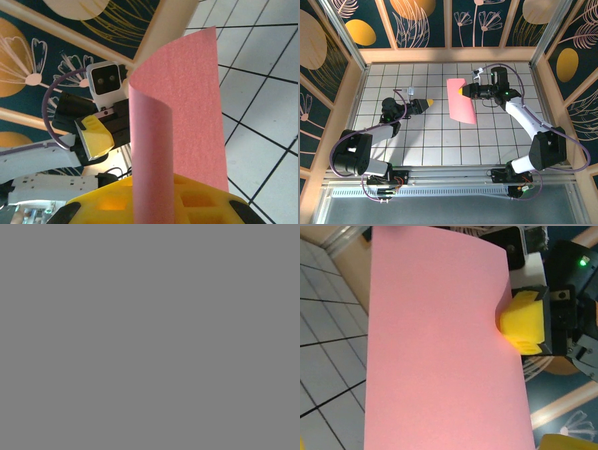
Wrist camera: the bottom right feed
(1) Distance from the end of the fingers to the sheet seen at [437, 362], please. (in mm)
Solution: 80 millimeters.
